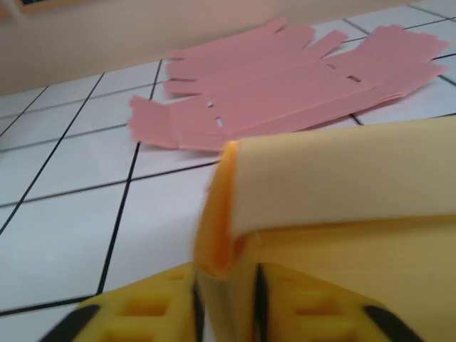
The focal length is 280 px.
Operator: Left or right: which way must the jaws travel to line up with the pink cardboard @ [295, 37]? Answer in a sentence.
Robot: With the gripper as reference, the pink cardboard @ [295, 37] sits to the right.
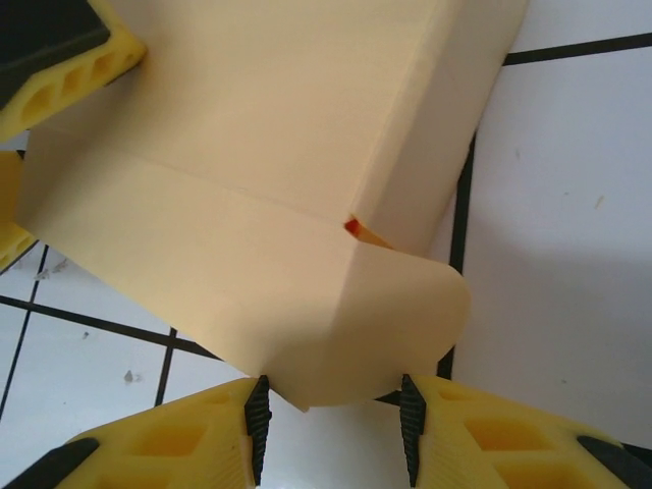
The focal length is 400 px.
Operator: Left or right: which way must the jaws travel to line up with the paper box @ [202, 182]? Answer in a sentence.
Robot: With the gripper as reference, the paper box @ [202, 182] sits to the left.
